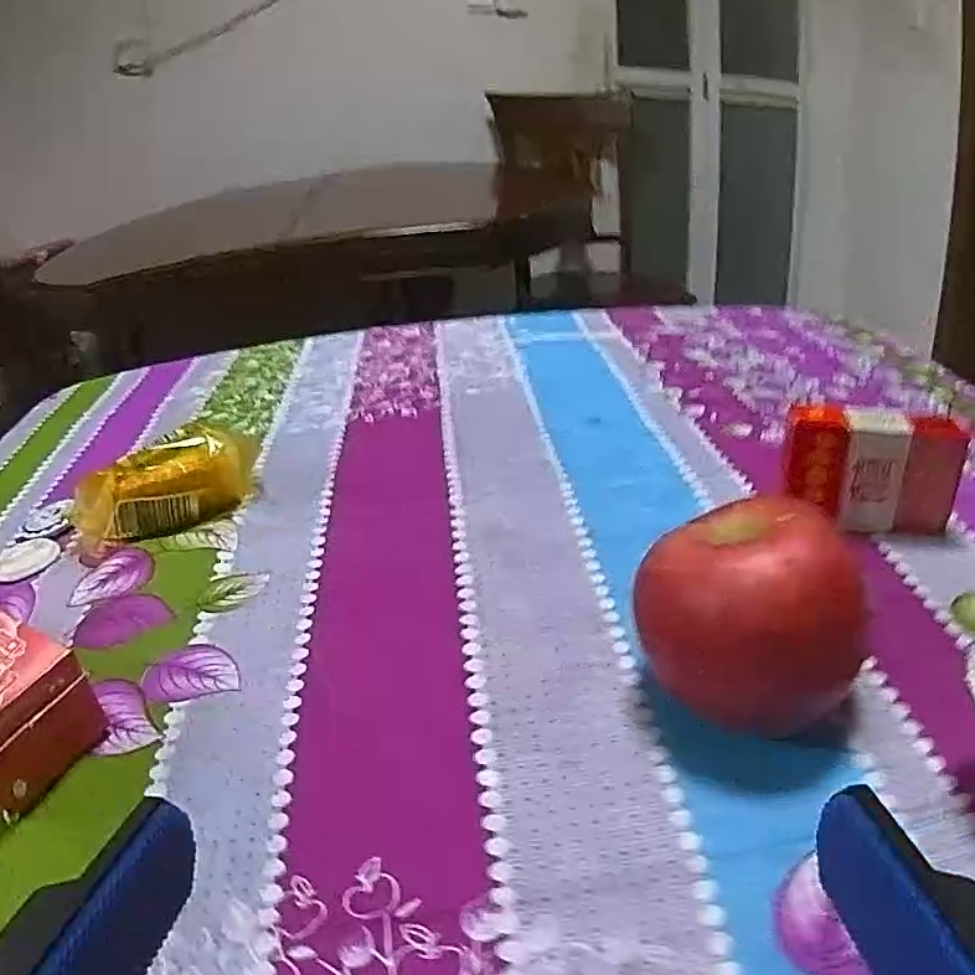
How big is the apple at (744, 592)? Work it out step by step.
Physical size ≈ 7.1 cm
Edges: (717, 509), (792, 734)
Size in pixels = √((792 − 717)² + (734 − 509)²) = 237 px
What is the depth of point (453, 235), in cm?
94.9
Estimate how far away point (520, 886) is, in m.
0.193
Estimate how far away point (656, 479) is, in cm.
36.9
